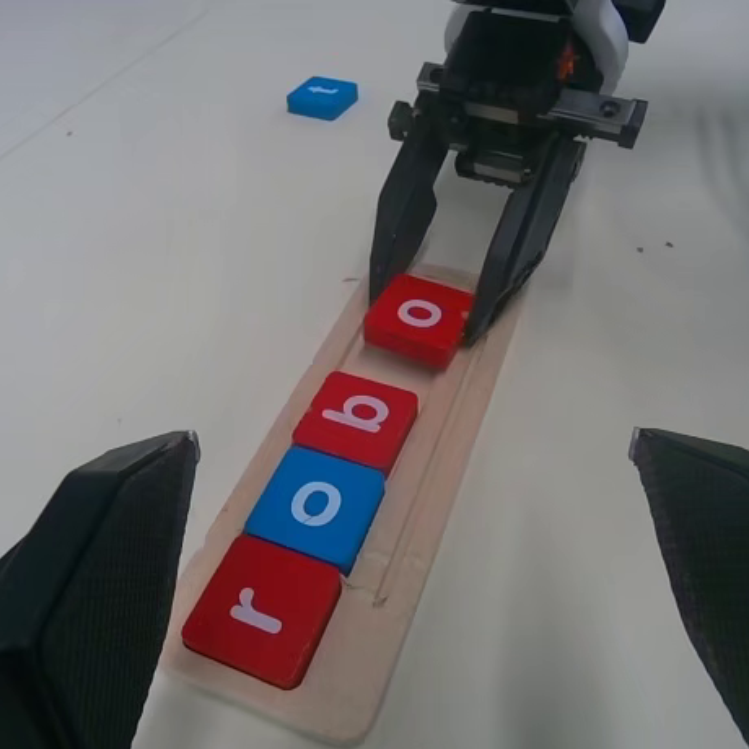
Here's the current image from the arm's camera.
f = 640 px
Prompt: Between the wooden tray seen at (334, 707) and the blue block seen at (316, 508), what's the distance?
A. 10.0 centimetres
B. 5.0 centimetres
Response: B.

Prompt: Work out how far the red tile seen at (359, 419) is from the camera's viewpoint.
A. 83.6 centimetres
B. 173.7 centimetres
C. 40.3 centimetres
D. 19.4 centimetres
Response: D.

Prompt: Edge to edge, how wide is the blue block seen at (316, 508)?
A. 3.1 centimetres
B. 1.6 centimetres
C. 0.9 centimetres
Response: A.

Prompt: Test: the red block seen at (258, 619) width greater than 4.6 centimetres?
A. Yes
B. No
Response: B.

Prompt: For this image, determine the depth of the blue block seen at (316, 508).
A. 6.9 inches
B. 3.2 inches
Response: A.

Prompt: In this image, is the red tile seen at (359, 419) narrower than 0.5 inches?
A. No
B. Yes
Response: A.

